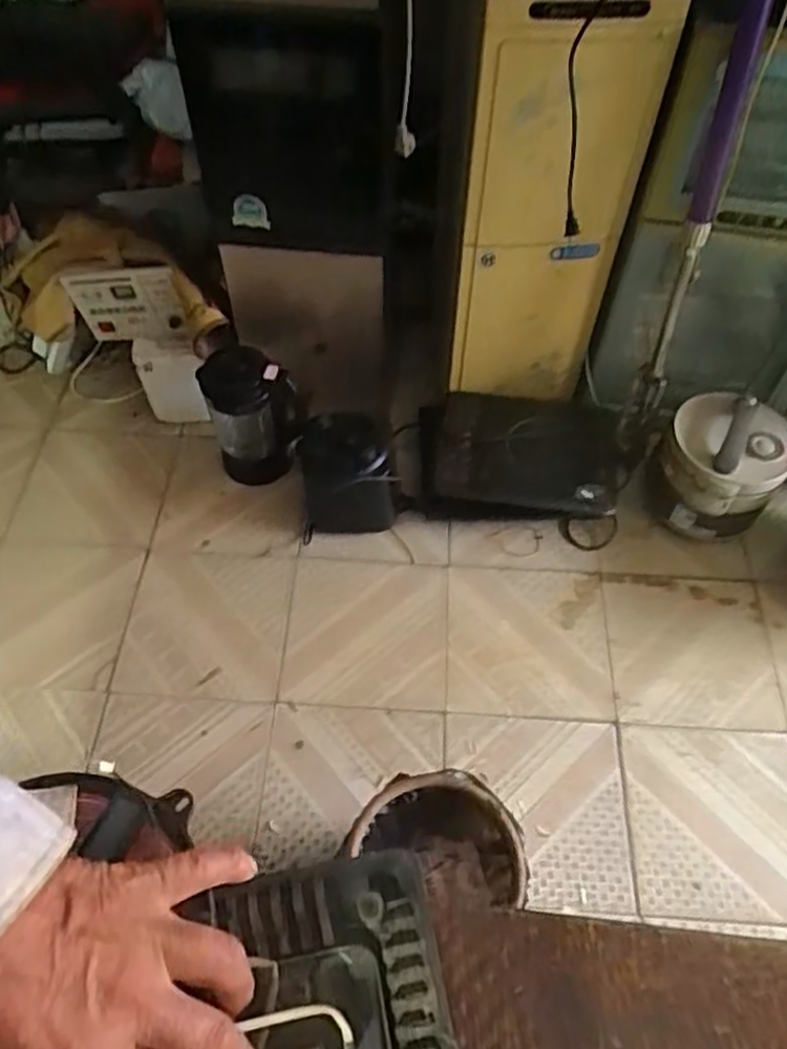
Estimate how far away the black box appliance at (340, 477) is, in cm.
137.5
